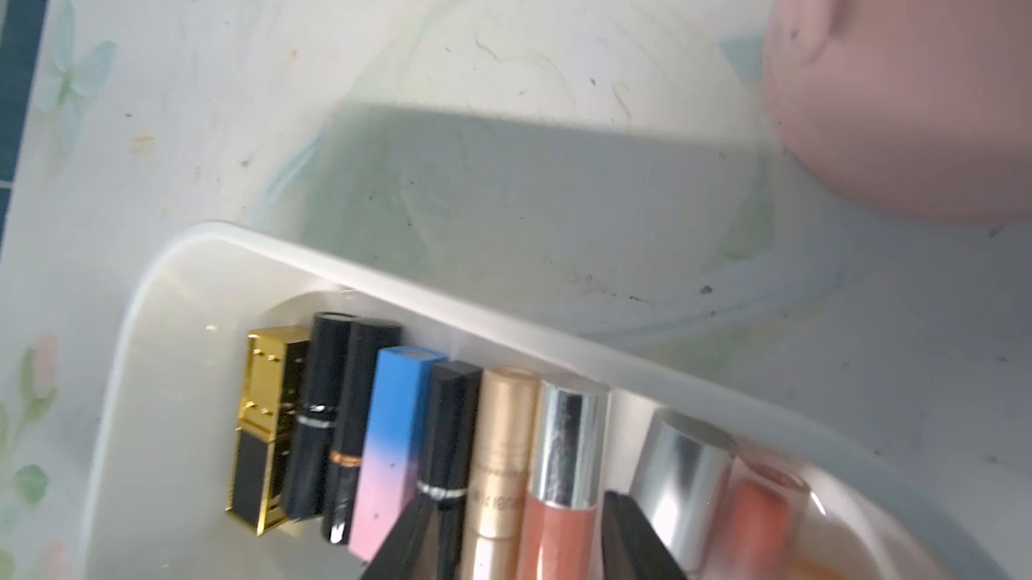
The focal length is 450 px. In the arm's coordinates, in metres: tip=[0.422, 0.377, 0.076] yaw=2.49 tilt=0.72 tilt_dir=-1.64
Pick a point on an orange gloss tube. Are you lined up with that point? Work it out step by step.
Orange gloss tube: pixel (559, 509)
Spot straight below the gripper: (575, 457)
Offset right in the picture ≈ -0.004 m
Offset up in the picture ≈ -0.014 m
Picture right, in the arm's axes = (cos(yaw), sin(yaw)) = (cos(2.49), sin(2.49)) = (-0.795, 0.606)
Picture up, in the arm's axes = (-sin(yaw), cos(yaw)) = (-0.606, -0.795)
Move = offset right × picture right + offset up × picture up = -0.004 × (-0.795, 0.606) + (-0.014) × (-0.606, -0.795) = (0.012, 0.009) m
Goal = tip + move = (0.422, 0.377) + (0.012, 0.009) = (0.434, 0.386) m
Distance to move = √(0.012² + 0.009²) = 0.015 m
Lined up (within 0.02 m)? 0.015 < 0.02, so yes
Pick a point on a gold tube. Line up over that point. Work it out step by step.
Gold tube: pixel (503, 469)
Spot straight below the gripper: (575, 457)
Offset right in the picture ≈ -0.023 m
Offset up in the picture ≈ -0.006 m
Picture right, in the arm's axes = (cos(yaw), sin(yaw)) = (cos(2.49), sin(2.49)) = (-0.795, 0.606)
Picture up, in the arm's axes = (-sin(yaw), cos(yaw)) = (-0.606, -0.795)
Move = offset right × picture right + offset up × picture up = -0.023 × (-0.795, 0.606) + (-0.006) × (-0.606, -0.795) = (0.022, -0.009) m
Goal = tip + move = (0.422, 0.377) + (0.022, -0.009) = (0.444, 0.368) m
Distance to move = √(0.022² + (-0.009)²) = 0.024 m
Lined up already (within 0.02 m)? 0.024 ≥ 0.02, so no
